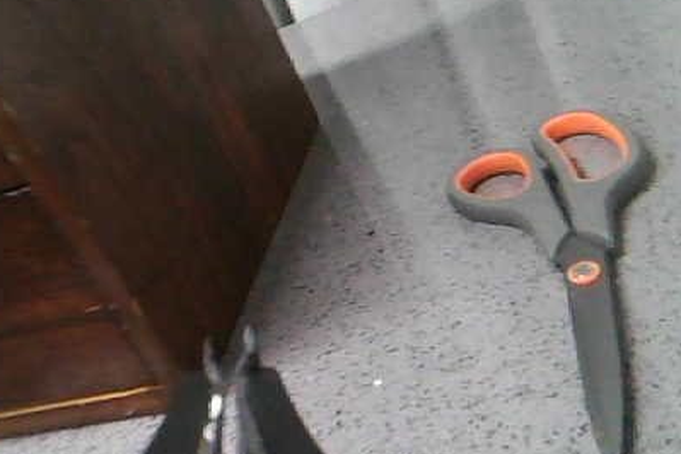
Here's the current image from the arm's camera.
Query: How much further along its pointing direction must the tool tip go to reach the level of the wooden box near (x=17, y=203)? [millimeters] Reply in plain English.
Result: For the fingertips to be even with the wooden box near (x=17, y=203), the arm must advance 190mm.
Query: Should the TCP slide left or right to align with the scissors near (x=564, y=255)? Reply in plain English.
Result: To reach the scissors near (x=564, y=255), the hand has to go right.
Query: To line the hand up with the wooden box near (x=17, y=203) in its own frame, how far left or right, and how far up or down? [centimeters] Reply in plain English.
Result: Aligning the claw with the wooden box near (x=17, y=203) in the end effector's frame takes 7.5cm left and 3.8cm down.
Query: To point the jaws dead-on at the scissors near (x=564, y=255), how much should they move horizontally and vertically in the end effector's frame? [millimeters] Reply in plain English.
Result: The alignment correction needed for the scissors near (x=564, y=255) in gripper coordinates is 125mm right and 55mm down.
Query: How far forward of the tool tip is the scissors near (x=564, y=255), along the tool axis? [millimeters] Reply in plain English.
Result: Projected onto the approach axis, the distance from the fingertips to the scissors near (x=564, y=255) comes to 180mm.
